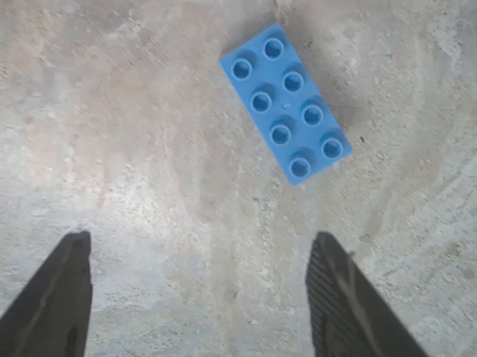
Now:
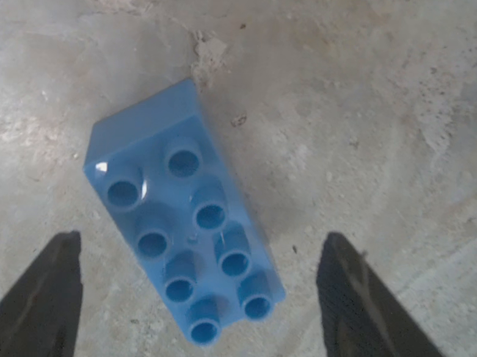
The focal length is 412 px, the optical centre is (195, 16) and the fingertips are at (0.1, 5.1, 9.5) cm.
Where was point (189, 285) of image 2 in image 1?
[286, 132]
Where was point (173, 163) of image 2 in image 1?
[267, 49]
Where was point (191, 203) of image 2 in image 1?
[281, 77]
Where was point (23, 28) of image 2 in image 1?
out of view
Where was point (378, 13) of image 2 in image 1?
out of view
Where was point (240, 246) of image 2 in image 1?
[315, 104]
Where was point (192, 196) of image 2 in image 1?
[281, 74]
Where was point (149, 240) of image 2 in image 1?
[259, 100]
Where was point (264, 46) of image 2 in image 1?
out of view
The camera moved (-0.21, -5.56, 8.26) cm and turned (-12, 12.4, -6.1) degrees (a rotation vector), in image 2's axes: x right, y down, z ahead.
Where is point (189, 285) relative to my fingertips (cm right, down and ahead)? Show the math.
In image 1: (286, 132)
Lens distortion: small
Corrected for the turn = (286, 132) rotated by (12, -12.4, 6.1) degrees = (186, 45)
Disparity in y = 45 − 285 = -240 px
Pixels from centre = 45 − 16 = 29 px
Depth = (focal length × move down − pixels from centre × move ahead) ÷ disparity = (412 × (-5.56) − 29 × 8.26) ÷ (-240) = (-2290.72 − 239.54) ÷ (-240) = -2530.26 ÷ (-240) = 10.5 cm
Right of the camera ≈ -0.1 cm
Down from the camera ≈ 6.4 cm
From the fingertips = (right, down, depth) − fingertips = (-0.1, 6.4, 10.5) − (0.1, 5.1, 9.5) = (-0.2, 1.3, 1.0) cm
Between the fingers? maybe
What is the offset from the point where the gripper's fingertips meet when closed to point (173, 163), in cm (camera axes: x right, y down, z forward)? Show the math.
In image 1: (267, 49)
Lens distortion: small
Corrected for the turn = (267, 49) rotated by (12, -12.4, 6.1) degrees = (178, -35)
Disparity in y = -35 − 163 = -198 px
Pixels from centre = -35 − 16 = -51 px
Depth = (focal length × move down − pixels from centre × move ahead) ÷ disparity = (412 × (-5.56) − (-51) × 8.26) ÷ (-198) = (-2290.72 − (-421.26)) ÷ (-198) = -1869.46 ÷ (-198) = 9.4 cm
Right of the camera ≈ -0.5 cm
Down from the camera ≈ 3.1 cm
From the fingertips = (right, down, depth) − fingertips = (-0.5, 3.1, 9.4) − (0.1, 5.1, 9.5) = (-0.6, -2.0, -0.1) cm
Between the fingers? maybe
